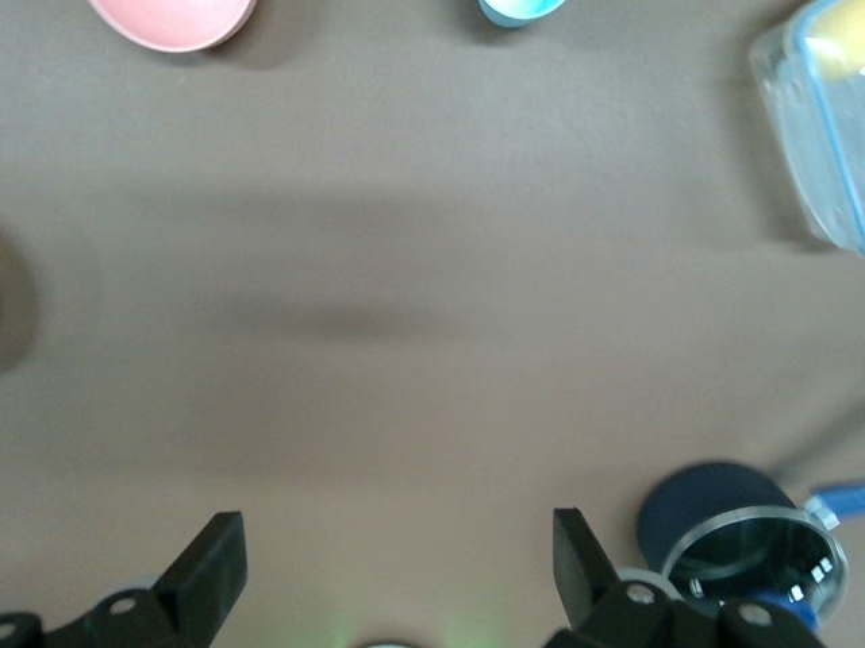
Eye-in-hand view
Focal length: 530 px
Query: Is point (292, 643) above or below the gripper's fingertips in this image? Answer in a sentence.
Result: In the image, point (292, 643) is below the gripper's fingertips.
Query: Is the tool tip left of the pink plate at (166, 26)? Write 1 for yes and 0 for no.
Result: 0
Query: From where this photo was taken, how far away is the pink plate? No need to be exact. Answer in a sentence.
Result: From the lens, the pink plate is about 0.41 m away.
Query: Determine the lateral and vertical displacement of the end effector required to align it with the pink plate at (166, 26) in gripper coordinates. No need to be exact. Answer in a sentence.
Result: The alignment correction needed for the pink plate at (166, 26) in the gripper frame is 0.20 m left and 0.27 m up.
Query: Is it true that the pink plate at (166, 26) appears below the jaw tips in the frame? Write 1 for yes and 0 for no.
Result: 0.
